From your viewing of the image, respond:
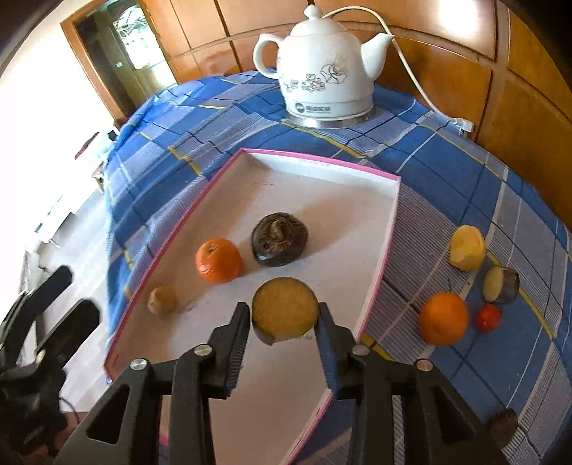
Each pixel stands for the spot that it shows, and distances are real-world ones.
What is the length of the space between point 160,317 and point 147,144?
48.1 centimetres

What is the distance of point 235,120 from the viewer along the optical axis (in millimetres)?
347

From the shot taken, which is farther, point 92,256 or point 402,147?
point 92,256

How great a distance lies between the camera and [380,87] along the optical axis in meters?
0.33

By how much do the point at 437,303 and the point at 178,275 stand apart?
23.4 centimetres

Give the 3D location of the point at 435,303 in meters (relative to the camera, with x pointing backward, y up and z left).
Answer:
(-0.125, -0.038, -0.109)

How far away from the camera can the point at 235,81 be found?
53.3 centimetres

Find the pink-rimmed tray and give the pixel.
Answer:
(378,257)

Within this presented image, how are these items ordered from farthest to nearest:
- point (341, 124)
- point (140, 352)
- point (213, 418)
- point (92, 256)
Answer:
point (92, 256)
point (341, 124)
point (140, 352)
point (213, 418)

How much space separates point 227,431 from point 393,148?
0.36 m

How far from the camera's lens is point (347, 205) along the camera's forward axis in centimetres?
20.9

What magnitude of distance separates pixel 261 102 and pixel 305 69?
0.17m

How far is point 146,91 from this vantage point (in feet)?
8.57

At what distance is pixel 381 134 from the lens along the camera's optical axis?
26.3 centimetres

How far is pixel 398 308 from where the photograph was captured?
15.7 cm

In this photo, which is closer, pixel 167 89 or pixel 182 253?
pixel 182 253

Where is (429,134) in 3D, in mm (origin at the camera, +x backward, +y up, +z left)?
(-248, 178, -227)

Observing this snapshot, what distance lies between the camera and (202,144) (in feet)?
1.04
